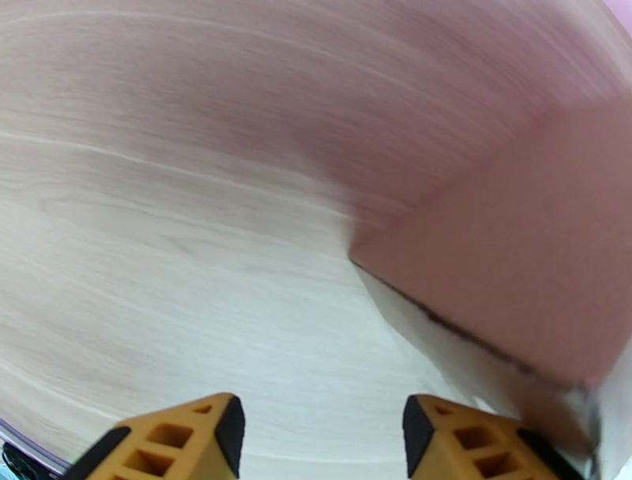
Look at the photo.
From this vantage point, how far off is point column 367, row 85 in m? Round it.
approximately 0.17 m
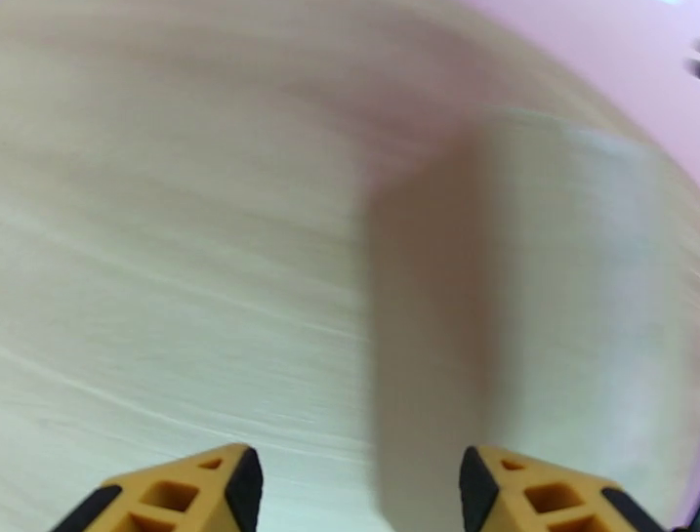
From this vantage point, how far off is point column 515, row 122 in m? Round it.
approximately 0.34 m
